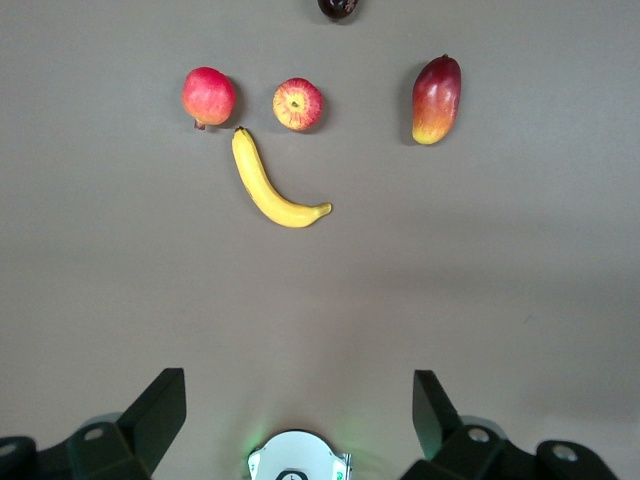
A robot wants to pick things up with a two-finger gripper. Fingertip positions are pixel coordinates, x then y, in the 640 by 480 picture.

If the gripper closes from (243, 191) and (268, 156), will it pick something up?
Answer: Yes

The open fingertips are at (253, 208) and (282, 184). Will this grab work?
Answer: Yes

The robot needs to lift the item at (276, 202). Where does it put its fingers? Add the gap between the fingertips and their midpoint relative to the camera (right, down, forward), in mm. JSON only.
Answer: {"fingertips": [[252, 205], [277, 178]], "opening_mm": 59, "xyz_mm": [-95, -84, 628]}

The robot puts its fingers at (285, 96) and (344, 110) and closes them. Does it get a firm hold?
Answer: No

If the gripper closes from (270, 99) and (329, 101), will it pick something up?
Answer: Yes

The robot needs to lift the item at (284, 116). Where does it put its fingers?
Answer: [[277, 127], [321, 85]]

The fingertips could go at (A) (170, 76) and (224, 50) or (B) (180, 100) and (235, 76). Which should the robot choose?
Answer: B

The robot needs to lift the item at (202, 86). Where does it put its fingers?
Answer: [[180, 95], [241, 100]]

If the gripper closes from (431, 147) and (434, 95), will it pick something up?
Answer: No

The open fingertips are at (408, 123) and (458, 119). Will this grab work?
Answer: Yes

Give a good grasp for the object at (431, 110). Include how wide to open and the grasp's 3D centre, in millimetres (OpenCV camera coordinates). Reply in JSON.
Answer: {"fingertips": [[405, 101], [463, 100]], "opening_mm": 85, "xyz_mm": [165, -212, 570]}

